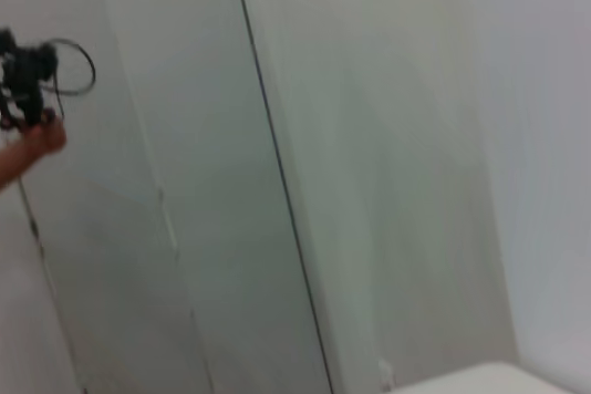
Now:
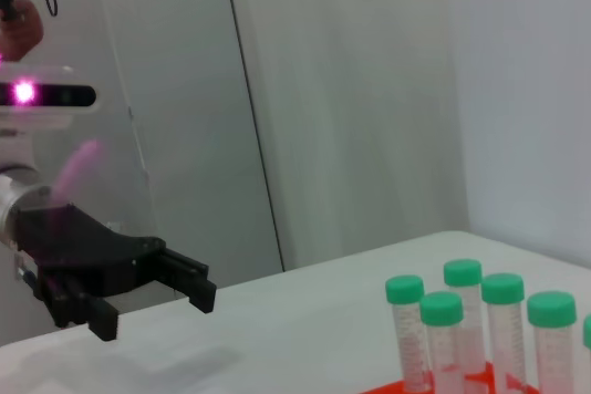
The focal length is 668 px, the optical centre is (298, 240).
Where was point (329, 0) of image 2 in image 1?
[357, 87]
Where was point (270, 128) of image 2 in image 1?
[302, 208]
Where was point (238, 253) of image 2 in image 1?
[273, 336]
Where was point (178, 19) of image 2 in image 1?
[207, 99]
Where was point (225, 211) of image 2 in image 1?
[258, 292]
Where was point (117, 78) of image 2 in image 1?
[146, 160]
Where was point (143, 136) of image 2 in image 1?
[172, 218]
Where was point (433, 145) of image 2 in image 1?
[476, 253]
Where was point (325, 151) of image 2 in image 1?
[359, 239]
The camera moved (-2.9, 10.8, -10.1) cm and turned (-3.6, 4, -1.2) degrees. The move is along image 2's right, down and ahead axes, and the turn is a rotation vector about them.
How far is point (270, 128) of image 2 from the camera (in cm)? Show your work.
In image 1: (302, 208)
Lens distortion: small
Without the rotation = (302, 208) rotated by (3.6, -4, 1.2) degrees = (256, 165)
Shift in y = 165 - 128 = 37 px
Pixels from centre = 165 - 240 = -75 px
Depth = (focal length * move down - pixels from centre * move ahead) / shift = (668 * 10.8 - (-75) * (-10.1)) / 37 = (7214.4 - 757.5) / 37 = 6456.9 / 37 = 174.5 cm
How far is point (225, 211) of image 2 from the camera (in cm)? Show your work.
In image 1: (258, 292)
Lens distortion: small
Without the rotation = (258, 292) rotated by (3.6, -4, 1.2) degrees = (210, 249)
Shift in y = 249 - 211 = 38 px
Pixels from centre = 249 - 240 = 9 px
Depth = (focal length * move down - pixels from centre * move ahead) / shift = (668 * 10.8 - 9 * (-10.1)) / 38 = (7214.4 - (-90.9)) / 38 = 7305.3 / 38 = 192.2 cm
